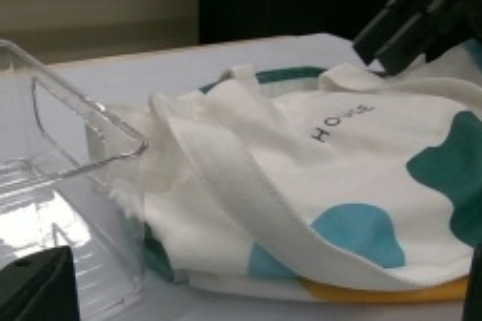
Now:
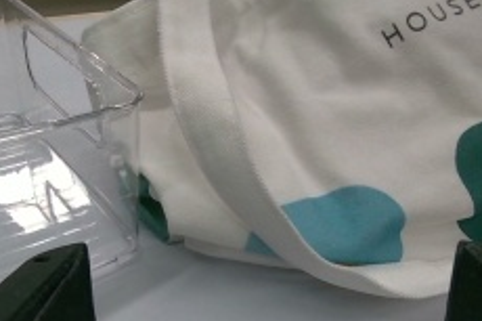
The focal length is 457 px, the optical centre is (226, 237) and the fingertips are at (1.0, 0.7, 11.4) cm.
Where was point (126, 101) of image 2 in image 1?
[132, 149]
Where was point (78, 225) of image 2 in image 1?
[85, 267]
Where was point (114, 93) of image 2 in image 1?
[120, 142]
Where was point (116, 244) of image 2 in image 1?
[122, 286]
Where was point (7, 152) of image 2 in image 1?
[17, 199]
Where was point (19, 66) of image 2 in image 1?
[28, 113]
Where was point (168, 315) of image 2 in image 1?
out of view
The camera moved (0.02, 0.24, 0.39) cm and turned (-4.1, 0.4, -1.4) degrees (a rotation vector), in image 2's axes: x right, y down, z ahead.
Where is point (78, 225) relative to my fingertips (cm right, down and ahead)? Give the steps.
Same point in image 1: (85, 267)
Lens distortion: small
With the camera's turn undone = (85, 267) rotated by (4.1, -0.4, 1.4) degrees = (81, 231)
Parallax in y = 231 - 225 = 6 px, too small to triangulate
Estimated depth: about 19.0 cm
Right of the camera = (x - centre x) * depth / focal length = (78 - 226) * 19.0 / 457 = -6.2 cm
Down from the camera = (y - centre y) * depth / focal length = (225 - 237) * 19.0 / 457 = -0.5 cm
From the fingertips = (right, down, depth) - fingertips = (-6.2, -0.5, 19.0) - (1.0, 0.7, 11.4) = (-7.2, -1.2, 7.6) cm
Is that point where the fingertips would close? no
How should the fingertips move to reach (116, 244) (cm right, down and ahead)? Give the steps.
Same point in image 1: (122, 286)
Lens distortion: small
With the camera's turn undone = (122, 286) rotated by (4.1, -0.4, 1.4) degrees = (118, 251)
Parallax in y = 251 - 244 = 7 px, too small to triangulate
Estimated depth: about 20.3 cm
Right of the camera = (x - centre x) * depth / focal length = (116 - 226) * 20.3 / 457 = -4.9 cm
Down from the camera = (y - centre y) * depth / focal length = (244 - 237) * 20.3 / 457 = 0.3 cm
From the fingertips = (right, down, depth) - fingertips = (-4.9, 0.3, 20.3) - (1.0, 0.7, 11.4) = (-5.9, -0.4, 8.9) cm
Is that point where the fingertips would close? no
